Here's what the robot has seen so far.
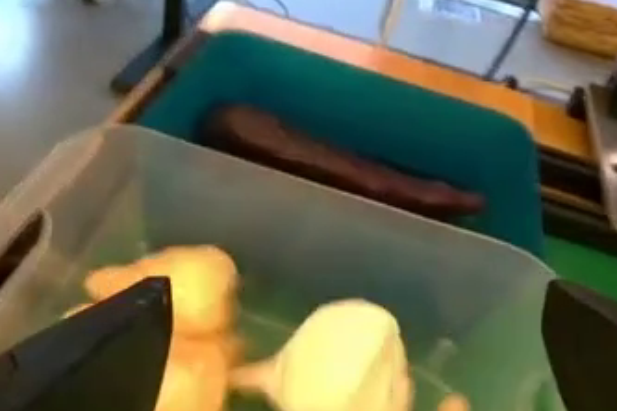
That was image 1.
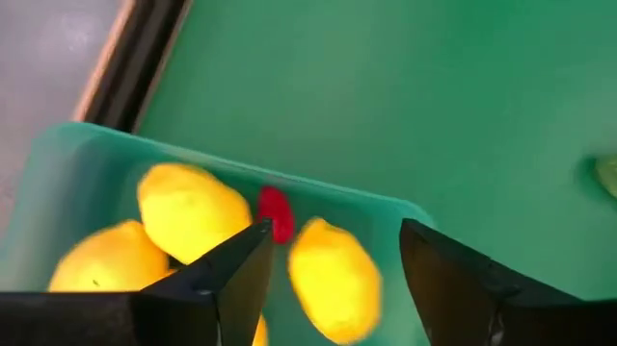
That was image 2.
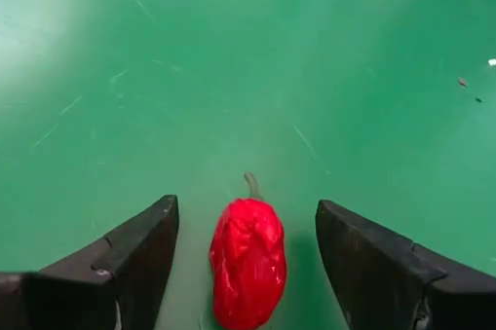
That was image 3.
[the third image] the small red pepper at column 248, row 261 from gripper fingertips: 2 cm
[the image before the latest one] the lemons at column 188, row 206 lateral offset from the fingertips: left: 7 cm
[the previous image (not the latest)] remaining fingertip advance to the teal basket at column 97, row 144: 6 cm
